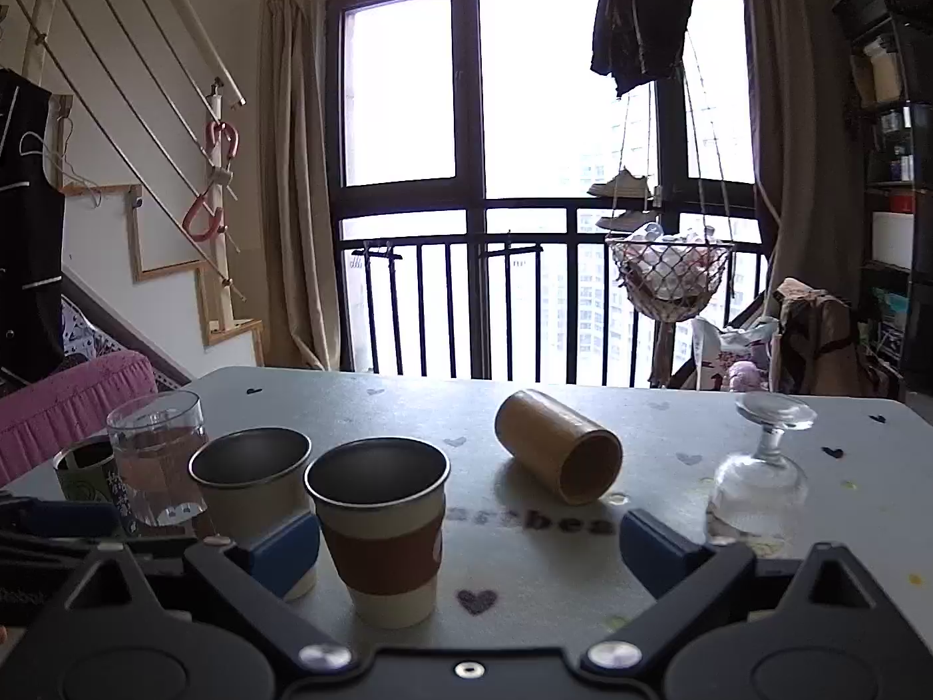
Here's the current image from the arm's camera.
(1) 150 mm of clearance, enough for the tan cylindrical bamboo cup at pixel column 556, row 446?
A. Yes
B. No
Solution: A. Yes
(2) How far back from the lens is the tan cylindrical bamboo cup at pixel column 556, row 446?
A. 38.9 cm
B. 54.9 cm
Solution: A. 38.9 cm
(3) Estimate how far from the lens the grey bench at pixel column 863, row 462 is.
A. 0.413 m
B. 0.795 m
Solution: A. 0.413 m
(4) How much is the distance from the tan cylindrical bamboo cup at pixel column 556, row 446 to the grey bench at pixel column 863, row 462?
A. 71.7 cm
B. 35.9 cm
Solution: B. 35.9 cm
